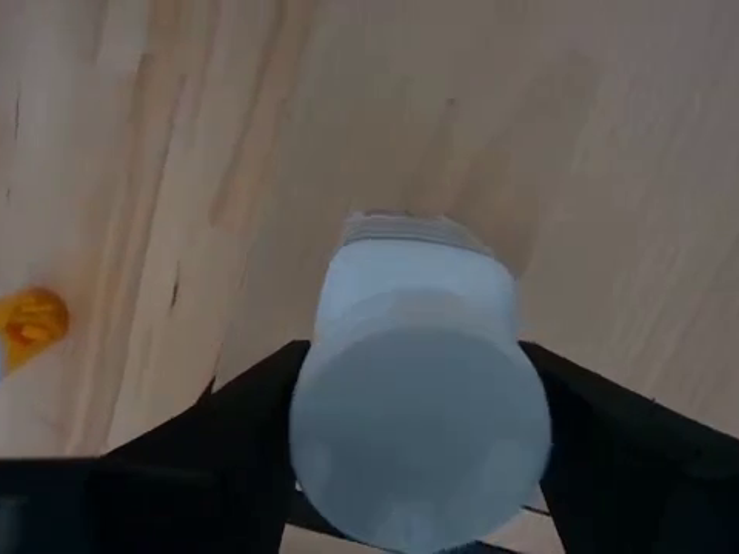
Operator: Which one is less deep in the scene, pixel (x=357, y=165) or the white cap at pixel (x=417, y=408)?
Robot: The nearer one is the white cap at pixel (x=417, y=408).
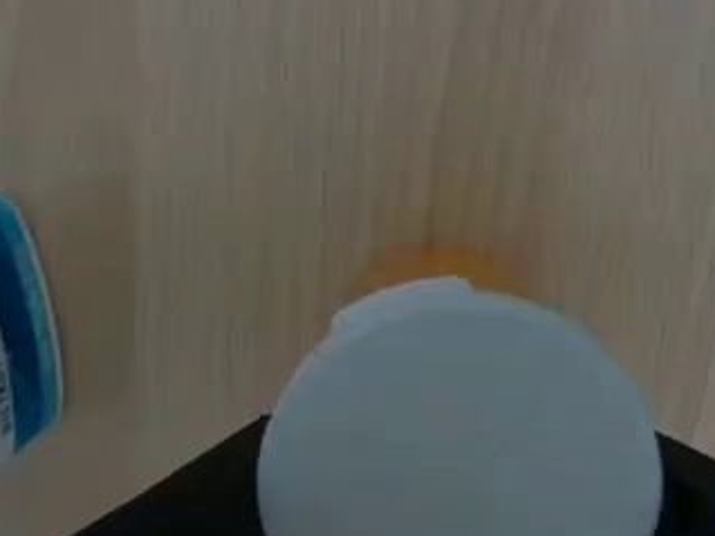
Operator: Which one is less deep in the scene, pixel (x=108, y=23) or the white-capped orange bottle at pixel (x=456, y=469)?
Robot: The nearer one is the white-capped orange bottle at pixel (x=456, y=469).
